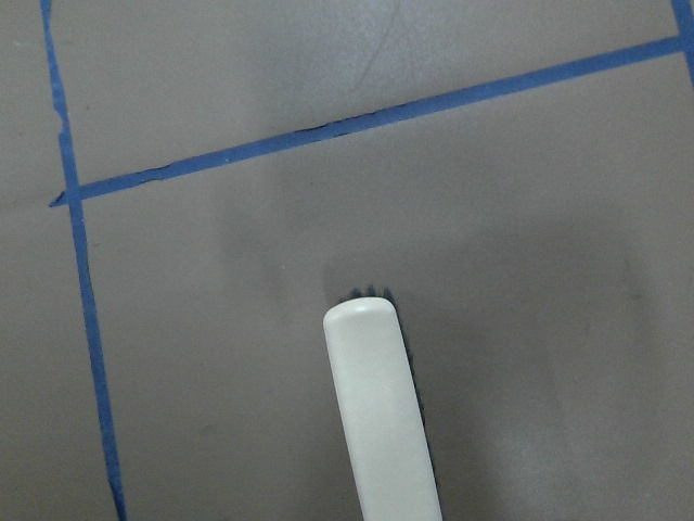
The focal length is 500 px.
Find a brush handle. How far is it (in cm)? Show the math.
Pixel: (376, 398)
Edges: (343, 421), (418, 405)
Size in the image = sqrt((418 - 343)^2 + (421 - 405)^2) = 77 px
Actual size ≈ 4.0 cm
Depth = focal length * actual size / size in the image = 500 * 4.0 / 77 = 26.0 cm
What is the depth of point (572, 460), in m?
0.29
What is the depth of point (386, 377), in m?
0.26
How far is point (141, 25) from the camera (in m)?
0.35
